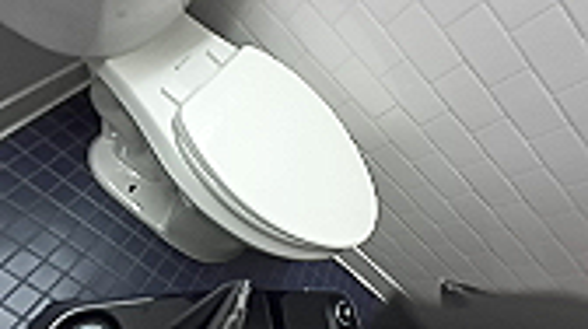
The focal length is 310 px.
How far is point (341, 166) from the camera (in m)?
0.67
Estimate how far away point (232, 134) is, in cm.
55.5
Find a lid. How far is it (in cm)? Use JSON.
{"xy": [264, 138], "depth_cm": 58.8}
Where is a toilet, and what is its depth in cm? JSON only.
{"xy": [225, 155], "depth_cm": 53.4}
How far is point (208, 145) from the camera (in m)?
0.53
